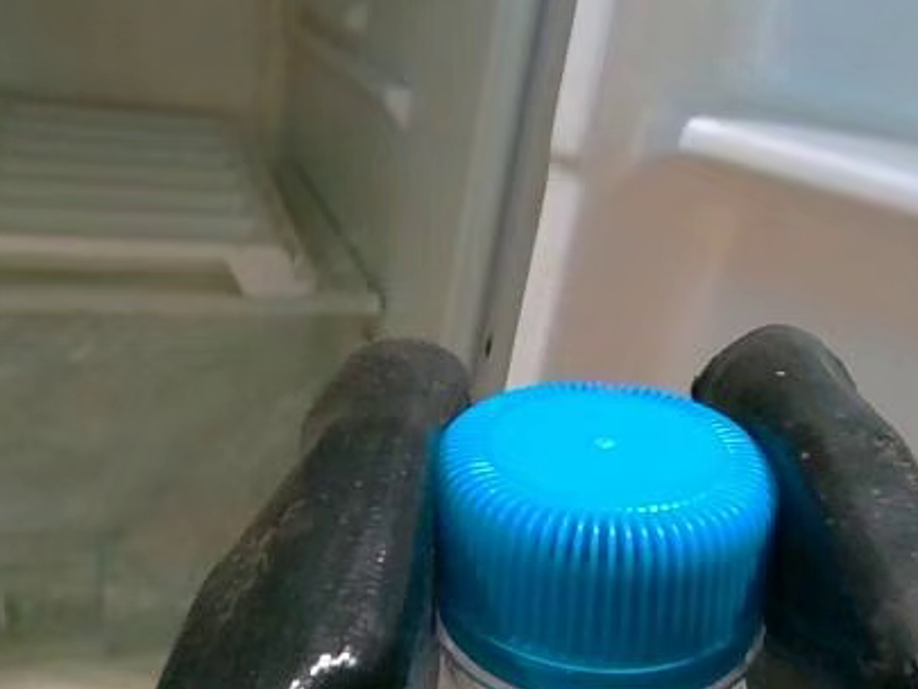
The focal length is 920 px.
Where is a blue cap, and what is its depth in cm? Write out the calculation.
Pixel: (604, 540)
Edge pixels: (439, 539), (768, 554)
Apparent size = √((768 − 439)² + (554 − 539)²) = 329 px
Actual size ≈ 2.5 cm
Distance from the camera = focal length × actual size ÷ apparent size = 920 × 2.5 ÷ 329 = 7.0 cm
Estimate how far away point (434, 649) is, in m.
0.070
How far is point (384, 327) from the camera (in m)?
0.460
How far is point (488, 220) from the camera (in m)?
0.322
